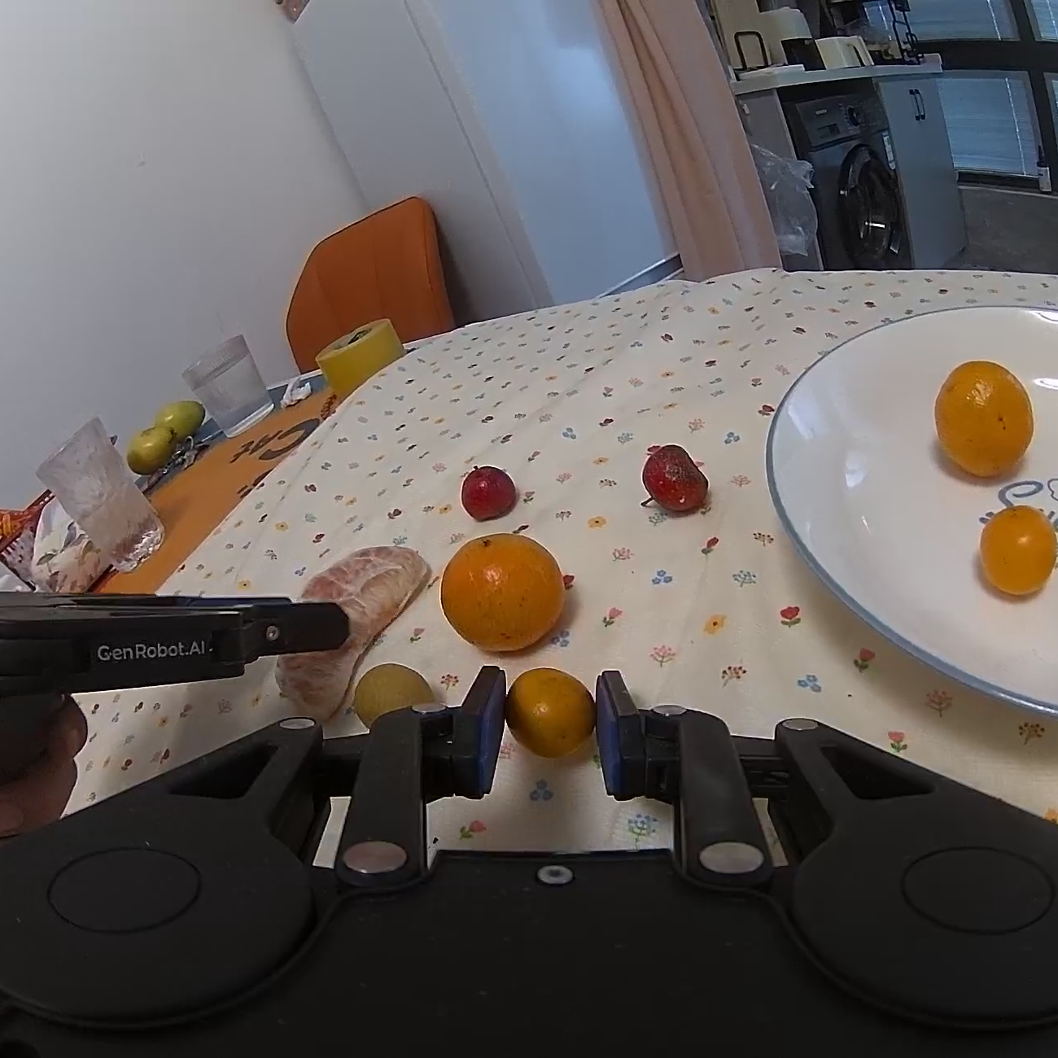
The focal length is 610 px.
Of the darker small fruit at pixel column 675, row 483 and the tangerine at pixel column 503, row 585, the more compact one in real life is the darker small fruit.
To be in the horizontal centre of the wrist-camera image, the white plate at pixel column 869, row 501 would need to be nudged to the left.
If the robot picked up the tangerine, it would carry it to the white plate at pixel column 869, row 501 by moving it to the right in the frame.
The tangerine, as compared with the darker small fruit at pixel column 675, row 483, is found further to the left in the image.
